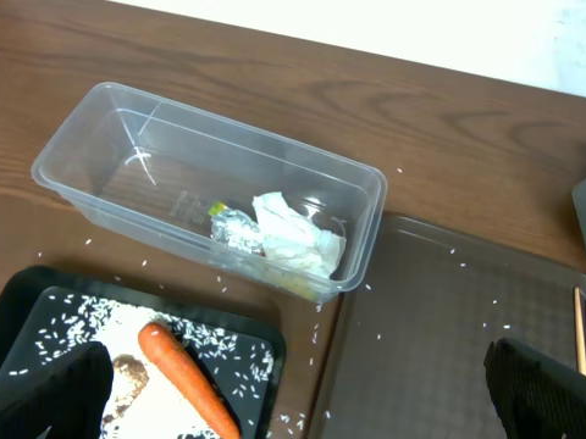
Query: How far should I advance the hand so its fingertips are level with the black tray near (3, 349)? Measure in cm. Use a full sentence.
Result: The black tray near (3, 349) lies ahead of the gripper tips, along the gripper axis, by 21cm.
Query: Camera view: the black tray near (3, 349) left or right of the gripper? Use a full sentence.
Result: Relative to the end effector, the black tray near (3, 349) falls on the left.
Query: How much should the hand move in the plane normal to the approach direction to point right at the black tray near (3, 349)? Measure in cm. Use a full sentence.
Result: To center the black tray near (3, 349) on the tool axis, the gripper moves 28cm left and 20cm down.
